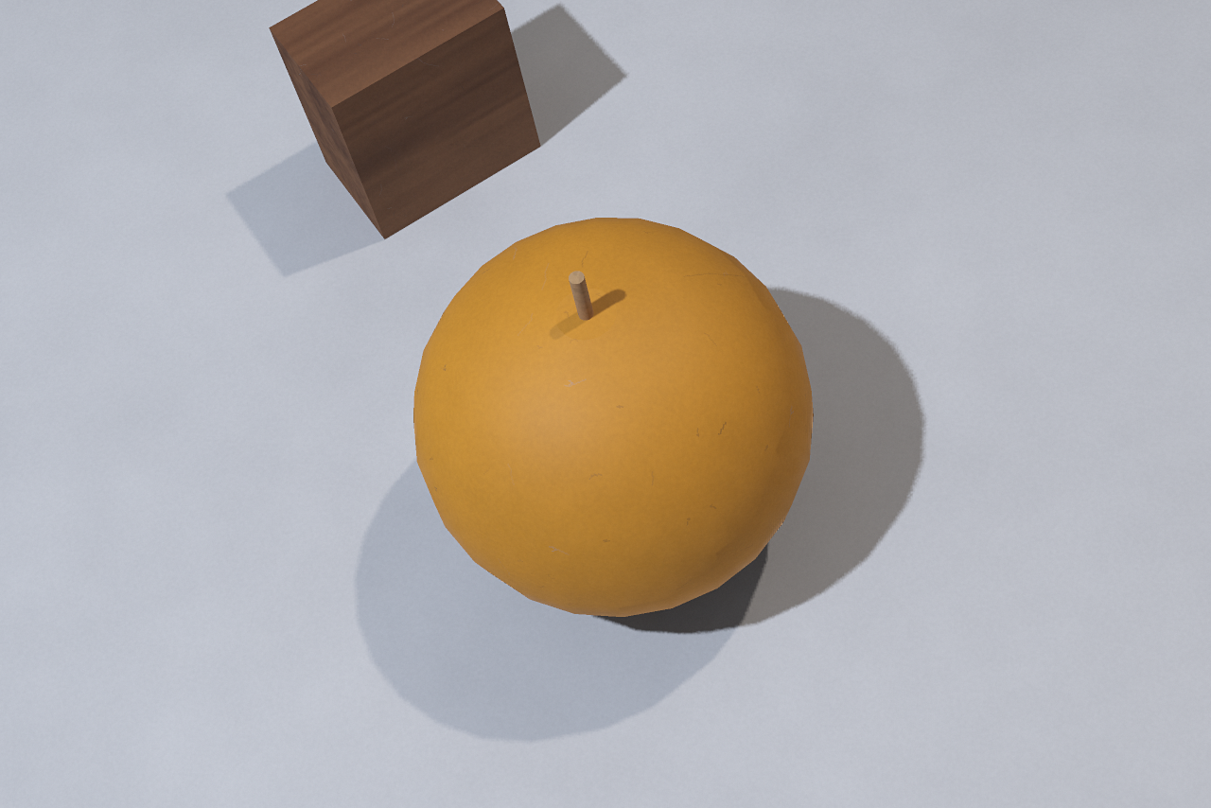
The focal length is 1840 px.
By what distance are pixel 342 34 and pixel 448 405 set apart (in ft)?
0.330

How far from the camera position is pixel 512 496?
0.964ft

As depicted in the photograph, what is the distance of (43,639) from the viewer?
0.352 meters

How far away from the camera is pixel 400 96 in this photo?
0.363 metres

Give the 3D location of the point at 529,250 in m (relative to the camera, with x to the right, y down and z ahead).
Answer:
(-0.013, -0.026, 0.309)

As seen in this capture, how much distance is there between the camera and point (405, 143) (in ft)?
1.225

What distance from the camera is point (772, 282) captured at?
1.218 ft

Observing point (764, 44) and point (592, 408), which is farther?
point (764, 44)

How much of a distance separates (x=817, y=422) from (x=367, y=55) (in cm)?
11.3

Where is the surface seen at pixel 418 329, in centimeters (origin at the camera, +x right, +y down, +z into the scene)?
(-3.8, -1.5, 37.7)

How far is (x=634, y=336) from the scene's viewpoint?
0.292 metres

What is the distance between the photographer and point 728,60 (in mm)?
404

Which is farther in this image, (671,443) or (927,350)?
(927,350)

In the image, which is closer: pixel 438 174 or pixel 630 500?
pixel 630 500

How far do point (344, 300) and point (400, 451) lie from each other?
0.132ft

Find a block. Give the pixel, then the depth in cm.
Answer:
(409,98), 36.5 cm

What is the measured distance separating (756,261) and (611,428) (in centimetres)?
9.7

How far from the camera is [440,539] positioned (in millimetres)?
351
